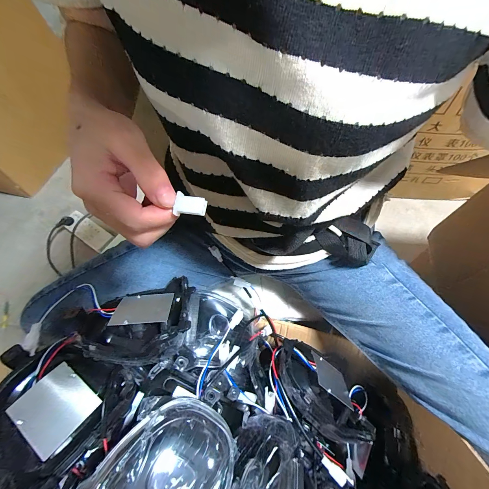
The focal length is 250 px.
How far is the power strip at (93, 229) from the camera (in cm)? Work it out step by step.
Edge pixels: (68, 215), (115, 245)
Actual size ~ 20.9 cm
Size in pixels = sqrt((115 - 68)**2 + (245 - 215)**2) = 56 px
Depth = focal length * actual size / size in pixels = 250 * 20.9 / 56 = 93.3 cm
